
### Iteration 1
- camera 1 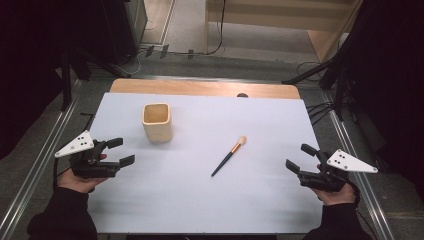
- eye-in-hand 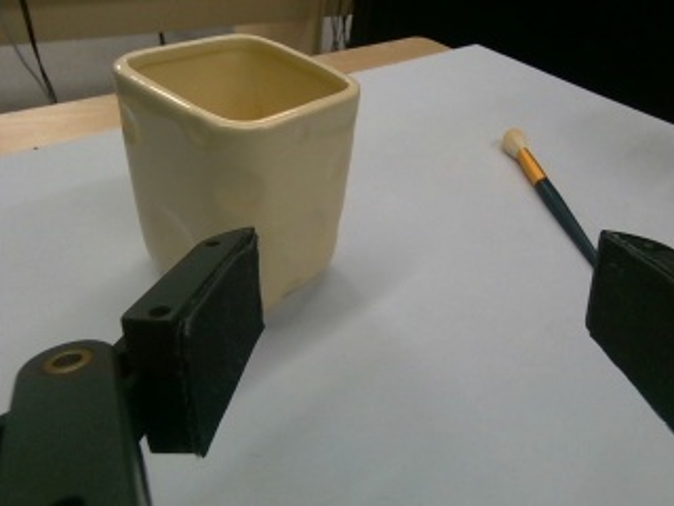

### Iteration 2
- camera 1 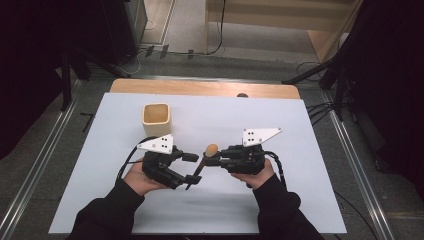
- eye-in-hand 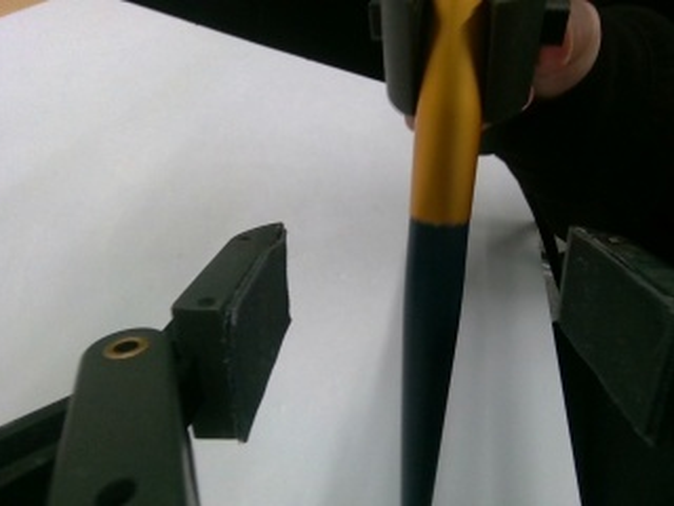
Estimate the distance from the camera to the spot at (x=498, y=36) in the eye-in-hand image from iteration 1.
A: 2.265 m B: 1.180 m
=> B: 1.180 m
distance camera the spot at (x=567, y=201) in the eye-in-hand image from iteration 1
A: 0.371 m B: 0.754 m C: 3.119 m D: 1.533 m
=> A: 0.371 m
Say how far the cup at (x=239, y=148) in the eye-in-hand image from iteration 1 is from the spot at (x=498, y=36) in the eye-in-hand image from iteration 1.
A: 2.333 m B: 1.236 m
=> B: 1.236 m
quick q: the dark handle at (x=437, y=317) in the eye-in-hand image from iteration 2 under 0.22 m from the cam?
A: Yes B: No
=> A: Yes
